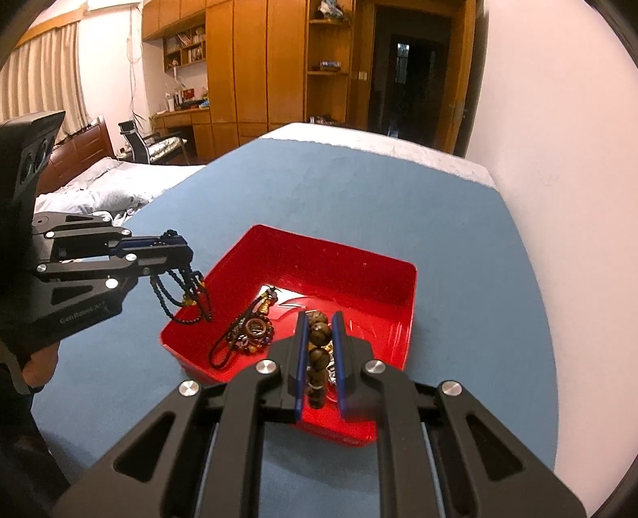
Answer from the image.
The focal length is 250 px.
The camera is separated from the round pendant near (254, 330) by 29.6 cm.
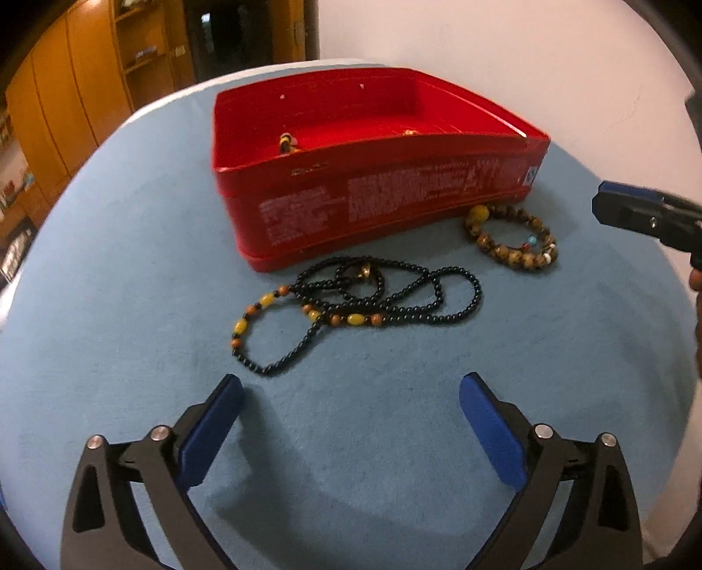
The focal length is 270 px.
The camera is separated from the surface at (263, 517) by 7.7 cm.
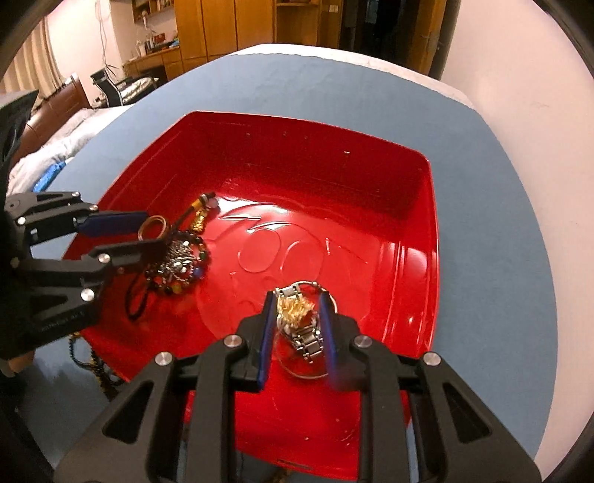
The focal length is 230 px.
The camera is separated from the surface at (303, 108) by 32.7 cm.
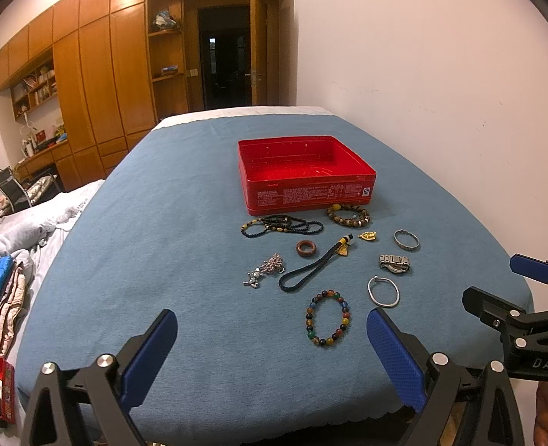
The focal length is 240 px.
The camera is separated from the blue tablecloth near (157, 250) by 33.6 cm.
